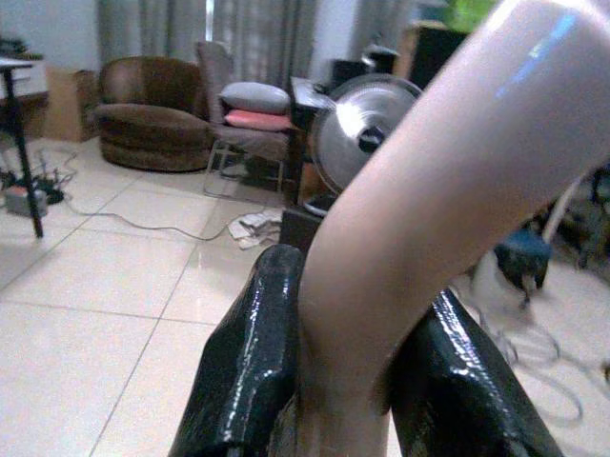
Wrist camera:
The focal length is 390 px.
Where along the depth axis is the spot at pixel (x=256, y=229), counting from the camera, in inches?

It's 62.3 in away.

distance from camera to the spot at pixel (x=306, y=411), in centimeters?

Depth: 7.4 cm.

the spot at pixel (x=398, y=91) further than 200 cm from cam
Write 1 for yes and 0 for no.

0

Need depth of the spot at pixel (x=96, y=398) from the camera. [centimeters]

I'd say 88.5 cm.

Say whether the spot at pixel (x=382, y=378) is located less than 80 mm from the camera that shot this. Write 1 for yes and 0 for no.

1

